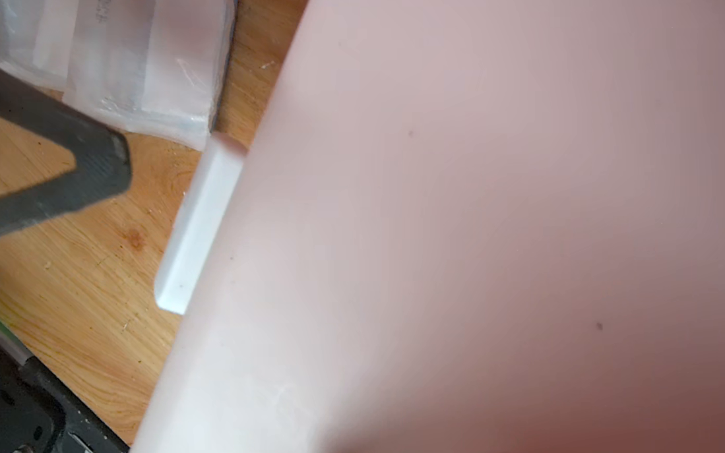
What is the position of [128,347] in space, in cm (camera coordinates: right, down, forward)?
(-16.0, 7.8, 30.0)

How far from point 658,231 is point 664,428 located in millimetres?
36

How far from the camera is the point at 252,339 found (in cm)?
10.7

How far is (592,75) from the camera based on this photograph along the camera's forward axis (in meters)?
0.090

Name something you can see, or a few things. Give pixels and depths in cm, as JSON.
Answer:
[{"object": "pink lid", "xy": [535, 189], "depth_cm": 9.2}]

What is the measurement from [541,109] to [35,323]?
36.7 centimetres

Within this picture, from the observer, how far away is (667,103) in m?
0.086

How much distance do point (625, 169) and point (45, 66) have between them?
1.203 feet

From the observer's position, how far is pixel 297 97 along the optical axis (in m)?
0.108

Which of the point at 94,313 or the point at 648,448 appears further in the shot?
the point at 94,313

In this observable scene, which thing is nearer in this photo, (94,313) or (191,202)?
(191,202)

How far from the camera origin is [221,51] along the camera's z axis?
27.9cm

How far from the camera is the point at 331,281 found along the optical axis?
0.103 m

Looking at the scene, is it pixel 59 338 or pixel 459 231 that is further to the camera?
pixel 59 338

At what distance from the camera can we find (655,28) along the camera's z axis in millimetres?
87

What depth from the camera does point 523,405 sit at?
0.090m

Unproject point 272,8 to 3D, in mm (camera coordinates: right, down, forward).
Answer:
(-55, -121, 280)

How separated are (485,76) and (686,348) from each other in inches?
2.53
